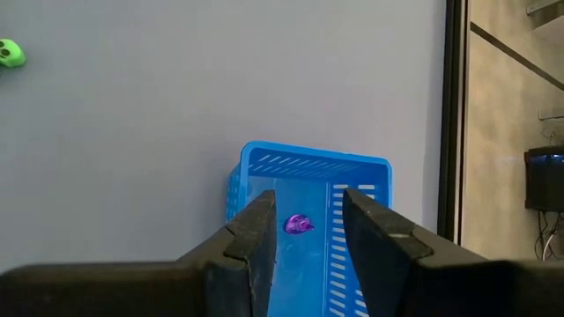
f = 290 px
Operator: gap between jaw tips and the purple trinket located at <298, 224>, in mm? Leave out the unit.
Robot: 112
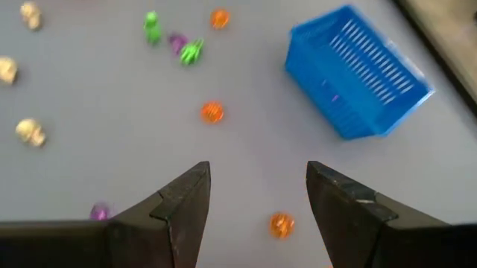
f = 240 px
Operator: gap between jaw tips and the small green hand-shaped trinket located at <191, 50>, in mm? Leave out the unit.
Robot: 223
